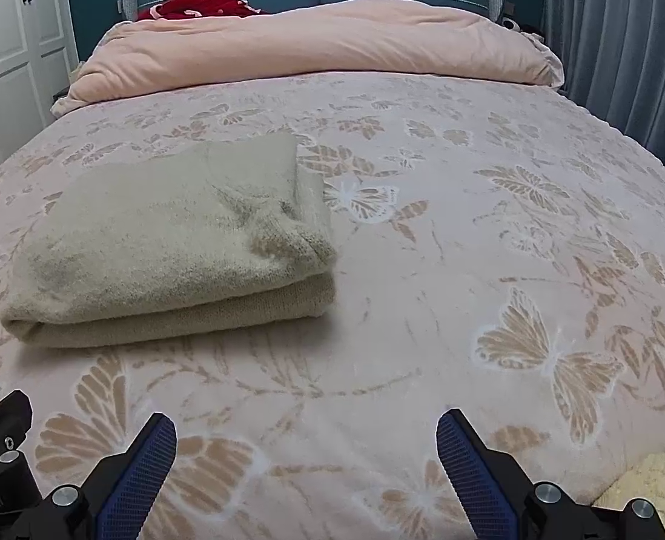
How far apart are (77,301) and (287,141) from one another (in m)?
0.244

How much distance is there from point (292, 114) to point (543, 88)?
1180mm

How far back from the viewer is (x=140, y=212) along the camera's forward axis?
25.6 centimetres

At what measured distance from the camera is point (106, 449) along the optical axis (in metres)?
0.178

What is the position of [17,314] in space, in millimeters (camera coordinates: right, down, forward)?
(-217, 23, 192)

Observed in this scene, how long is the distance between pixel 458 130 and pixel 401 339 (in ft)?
1.698

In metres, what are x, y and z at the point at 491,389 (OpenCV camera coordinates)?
(0.105, 0.074, 0.220)

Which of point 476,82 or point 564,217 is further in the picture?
point 476,82

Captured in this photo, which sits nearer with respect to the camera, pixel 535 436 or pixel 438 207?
pixel 535 436

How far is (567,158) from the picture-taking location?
609mm

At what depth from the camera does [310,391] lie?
216 millimetres

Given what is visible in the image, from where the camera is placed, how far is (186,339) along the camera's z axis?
241 mm

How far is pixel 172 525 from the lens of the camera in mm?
158

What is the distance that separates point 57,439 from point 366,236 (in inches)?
11.74

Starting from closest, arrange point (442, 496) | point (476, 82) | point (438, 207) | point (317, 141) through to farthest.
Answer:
point (442, 496)
point (438, 207)
point (317, 141)
point (476, 82)

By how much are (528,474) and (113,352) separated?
0.287 metres

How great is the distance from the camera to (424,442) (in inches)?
7.74

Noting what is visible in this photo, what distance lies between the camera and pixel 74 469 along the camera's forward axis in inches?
6.52

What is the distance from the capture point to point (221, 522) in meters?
0.162

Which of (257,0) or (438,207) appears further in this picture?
(257,0)

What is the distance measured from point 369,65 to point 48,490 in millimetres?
1197

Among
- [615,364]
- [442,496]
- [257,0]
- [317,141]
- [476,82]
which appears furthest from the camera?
[257,0]

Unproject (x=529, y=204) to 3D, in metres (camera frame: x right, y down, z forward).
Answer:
(0.245, -0.088, 0.422)
